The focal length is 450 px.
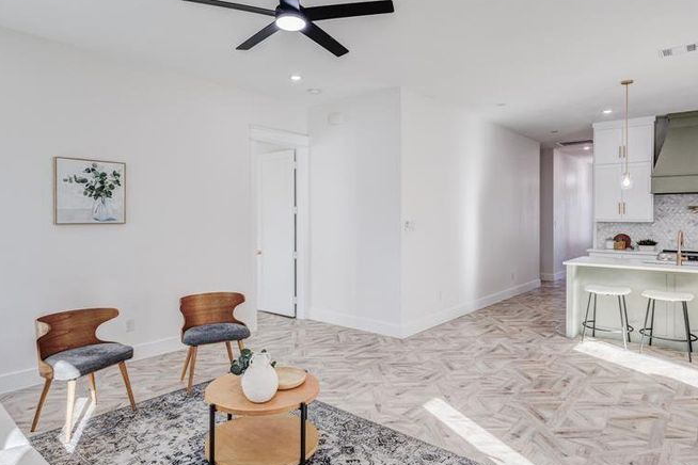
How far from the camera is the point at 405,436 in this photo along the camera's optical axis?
2933 millimetres

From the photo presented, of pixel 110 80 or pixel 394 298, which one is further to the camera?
pixel 394 298

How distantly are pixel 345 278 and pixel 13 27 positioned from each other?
4160 mm

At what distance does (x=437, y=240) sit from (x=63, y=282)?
418 cm

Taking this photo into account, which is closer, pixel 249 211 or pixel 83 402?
pixel 83 402

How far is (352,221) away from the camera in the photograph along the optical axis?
5.67 meters

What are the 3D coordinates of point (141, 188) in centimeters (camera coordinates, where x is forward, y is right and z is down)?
(440, -207, -45)

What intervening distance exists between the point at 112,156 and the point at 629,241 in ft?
24.0

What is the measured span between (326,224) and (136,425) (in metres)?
3.42

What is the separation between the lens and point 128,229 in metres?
4.31

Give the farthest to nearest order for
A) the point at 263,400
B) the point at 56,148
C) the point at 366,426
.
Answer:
1. the point at 56,148
2. the point at 366,426
3. the point at 263,400

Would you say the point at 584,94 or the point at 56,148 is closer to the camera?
the point at 56,148

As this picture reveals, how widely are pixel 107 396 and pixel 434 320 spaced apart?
379cm

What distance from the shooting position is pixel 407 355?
15.2 feet

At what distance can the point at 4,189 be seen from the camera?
3.54m

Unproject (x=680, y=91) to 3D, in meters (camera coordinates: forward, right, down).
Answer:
(5.37, 3.97, -1.70)

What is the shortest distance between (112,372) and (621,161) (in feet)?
24.2

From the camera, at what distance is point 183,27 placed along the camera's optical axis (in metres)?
3.47

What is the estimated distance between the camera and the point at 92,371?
2975 millimetres

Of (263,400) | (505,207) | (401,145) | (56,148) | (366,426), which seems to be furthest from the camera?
(505,207)

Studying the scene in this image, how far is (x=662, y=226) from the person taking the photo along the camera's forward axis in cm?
695

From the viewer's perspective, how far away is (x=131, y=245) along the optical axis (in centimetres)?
434

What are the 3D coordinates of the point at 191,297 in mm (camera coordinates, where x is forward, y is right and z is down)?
(4022, -1420, 577)
